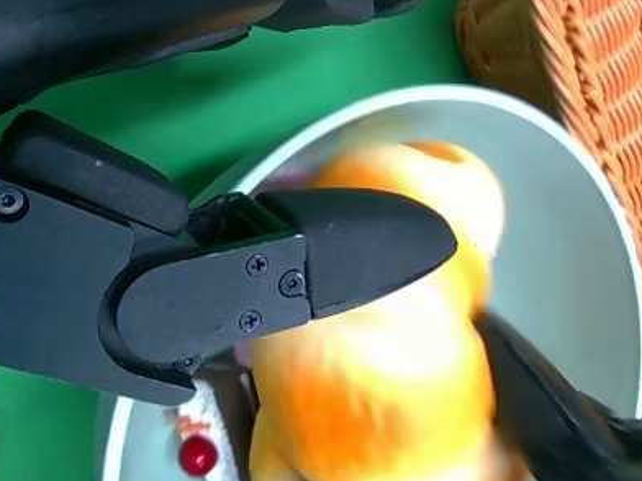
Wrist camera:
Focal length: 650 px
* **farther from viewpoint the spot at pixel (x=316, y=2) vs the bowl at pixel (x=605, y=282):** The bowl at pixel (x=605, y=282).
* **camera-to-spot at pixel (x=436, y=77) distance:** 30 centimeters.
